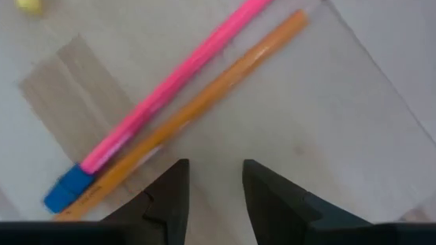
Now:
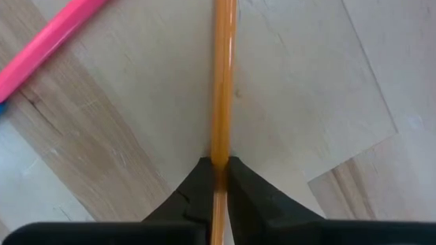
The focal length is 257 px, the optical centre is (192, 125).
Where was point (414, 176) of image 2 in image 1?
out of view
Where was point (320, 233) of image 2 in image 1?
on the gripper
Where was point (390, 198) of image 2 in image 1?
out of view
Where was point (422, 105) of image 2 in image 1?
out of view
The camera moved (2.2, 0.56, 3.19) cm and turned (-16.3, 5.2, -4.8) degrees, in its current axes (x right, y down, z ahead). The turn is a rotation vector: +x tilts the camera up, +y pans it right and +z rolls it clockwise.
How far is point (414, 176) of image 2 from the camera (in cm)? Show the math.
Same point in image 1: out of view, so can't triangulate
Depth by eye ≈ 10.4 cm
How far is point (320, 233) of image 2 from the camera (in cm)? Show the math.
Same point in image 1: it moves with the camera, so can't triangulate
Depth by eye ≈ 3.7 cm
